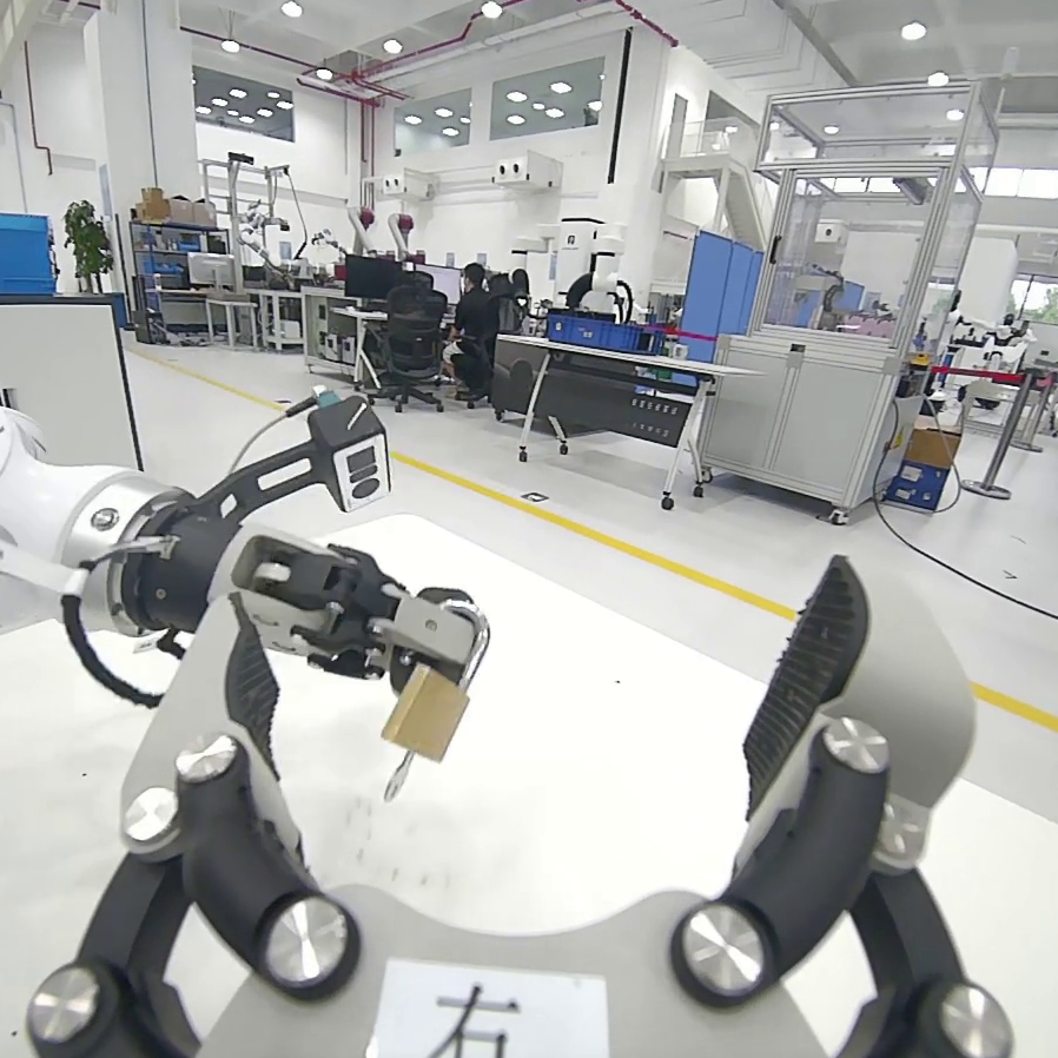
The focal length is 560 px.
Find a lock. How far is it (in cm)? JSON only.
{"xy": [424, 720], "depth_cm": 24.5}
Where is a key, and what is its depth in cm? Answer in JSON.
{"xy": [399, 780], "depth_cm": 35.4}
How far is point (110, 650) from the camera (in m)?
0.483
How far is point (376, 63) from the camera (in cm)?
644.7
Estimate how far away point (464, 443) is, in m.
4.212
